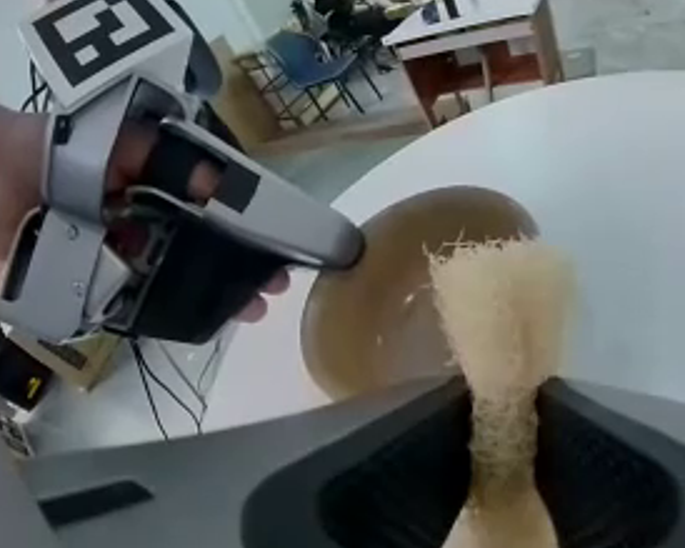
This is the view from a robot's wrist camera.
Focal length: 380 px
What's the depth to pixel (473, 464)? Measure in cm. Tell me briefly.
Answer: The distance from the camera to pixel (473, 464) is 10.4 cm.
What is the true 3D distance from pixel (263, 258) to pixel (306, 246)? Measure in cm. Tell me briefly.
Answer: Straight-line distance, pixel (263, 258) to pixel (306, 246): 2.5 cm.
What's the camera depth reading for pixel (573, 146)? Measure in cm. Tell me briefly.
Answer: The camera's distance to pixel (573, 146) comes out to 22.8 cm.
As seen in the photo, which lies farther from the camera: pixel (521, 51) or pixel (388, 111)? Use a full sentence.
Answer: Out of pixel (521, 51) and pixel (388, 111), the one further from the camera is pixel (388, 111).
